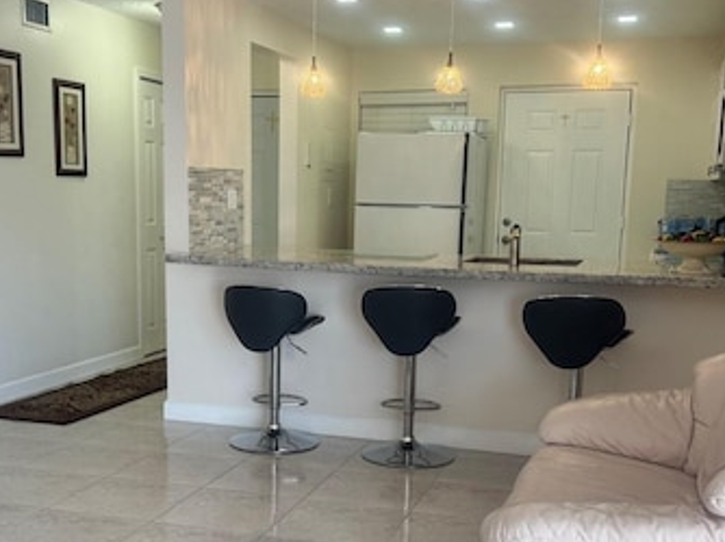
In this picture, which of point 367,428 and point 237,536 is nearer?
point 237,536

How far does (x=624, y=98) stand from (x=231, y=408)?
4013 mm

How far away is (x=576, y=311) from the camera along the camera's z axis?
405 centimetres

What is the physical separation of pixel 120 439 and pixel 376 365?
1405 millimetres

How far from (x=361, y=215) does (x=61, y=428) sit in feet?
9.69

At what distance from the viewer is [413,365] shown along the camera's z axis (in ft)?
14.7

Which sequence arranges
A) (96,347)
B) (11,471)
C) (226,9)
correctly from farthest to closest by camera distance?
1. (96,347)
2. (226,9)
3. (11,471)

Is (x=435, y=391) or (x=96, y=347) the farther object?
(x=96, y=347)

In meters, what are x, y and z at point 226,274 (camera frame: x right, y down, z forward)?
(-0.74, 0.02, 5.01)

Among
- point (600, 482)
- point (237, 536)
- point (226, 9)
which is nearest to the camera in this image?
point (600, 482)

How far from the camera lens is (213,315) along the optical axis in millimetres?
5018

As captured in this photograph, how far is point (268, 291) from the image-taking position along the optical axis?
14.5 ft

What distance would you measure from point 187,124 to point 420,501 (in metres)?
2.36

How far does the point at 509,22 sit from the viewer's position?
6.45m

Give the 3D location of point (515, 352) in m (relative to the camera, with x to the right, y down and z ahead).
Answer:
(0.76, 0.41, 4.62)

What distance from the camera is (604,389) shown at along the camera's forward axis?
178 inches

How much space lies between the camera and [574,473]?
267 cm

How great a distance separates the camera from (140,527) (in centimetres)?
348

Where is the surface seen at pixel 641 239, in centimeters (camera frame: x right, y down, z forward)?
(213, -23, 718)

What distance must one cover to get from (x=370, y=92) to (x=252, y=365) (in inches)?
140

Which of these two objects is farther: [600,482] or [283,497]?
[283,497]

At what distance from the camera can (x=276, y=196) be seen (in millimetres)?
6996

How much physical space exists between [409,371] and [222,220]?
1.47 m
